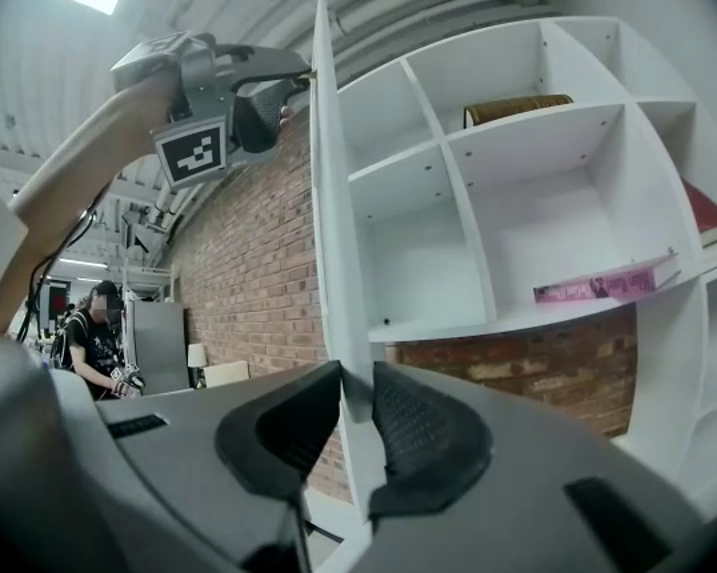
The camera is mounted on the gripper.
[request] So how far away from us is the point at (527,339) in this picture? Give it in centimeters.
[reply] Measured from the camera, the point at (527,339) is 45.6 cm away.
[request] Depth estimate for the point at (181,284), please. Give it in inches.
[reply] Relative to the camera, the point at (181,284) sits at a depth of 76.0 in.
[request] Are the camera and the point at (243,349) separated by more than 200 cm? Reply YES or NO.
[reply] NO
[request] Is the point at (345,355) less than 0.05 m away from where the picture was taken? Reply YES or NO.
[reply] NO
